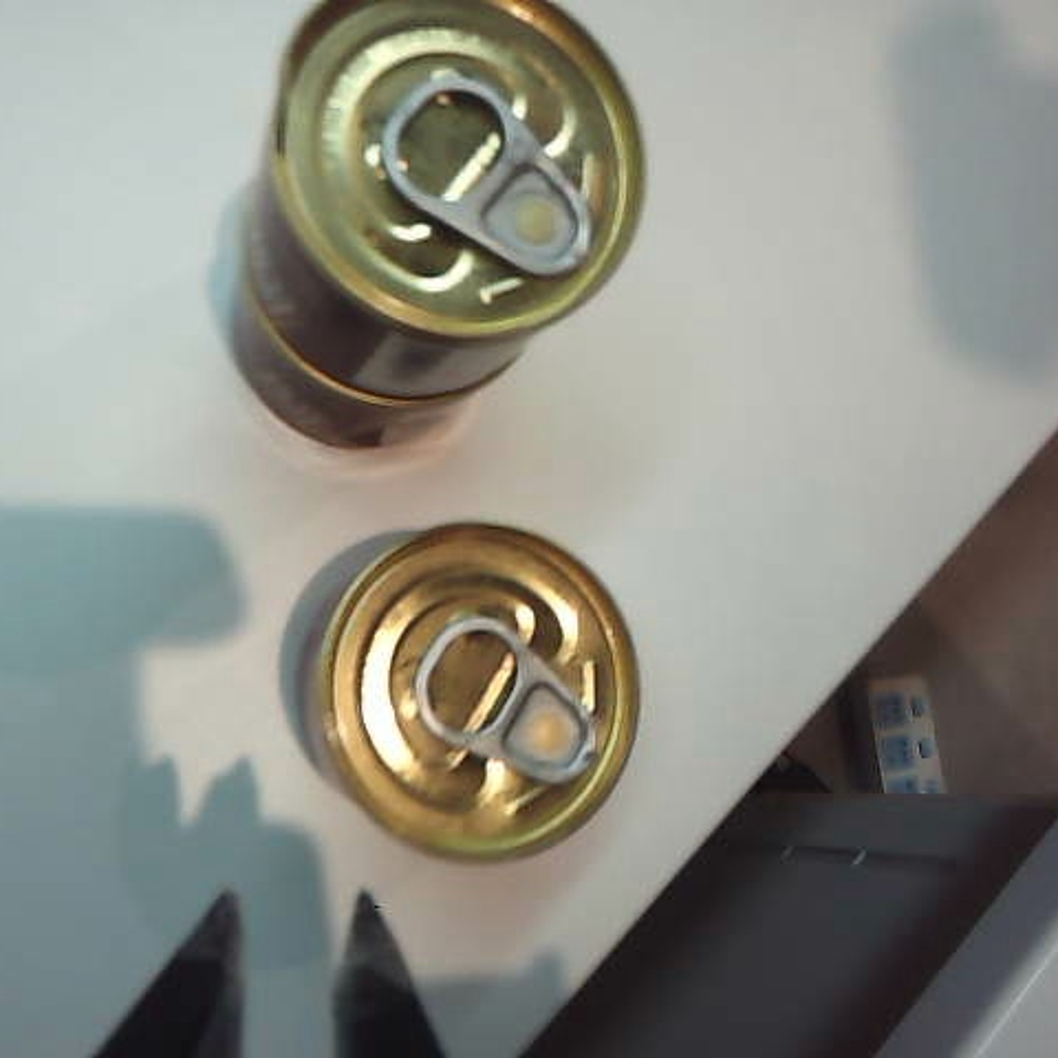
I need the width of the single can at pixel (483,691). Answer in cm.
Roughly 5.4 centimetres
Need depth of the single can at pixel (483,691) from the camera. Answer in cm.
Roughly 16.3 centimetres
